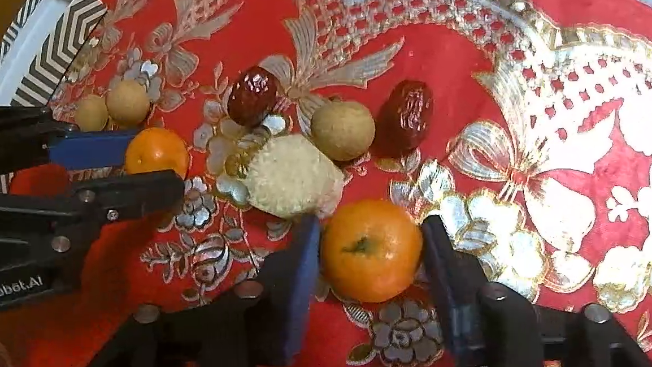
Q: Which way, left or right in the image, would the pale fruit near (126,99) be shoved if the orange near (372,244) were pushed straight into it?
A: left
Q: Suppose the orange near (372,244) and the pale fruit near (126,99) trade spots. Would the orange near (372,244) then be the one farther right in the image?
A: no
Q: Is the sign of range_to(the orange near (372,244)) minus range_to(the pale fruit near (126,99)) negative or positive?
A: negative
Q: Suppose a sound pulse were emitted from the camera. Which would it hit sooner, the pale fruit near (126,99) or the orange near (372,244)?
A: the orange
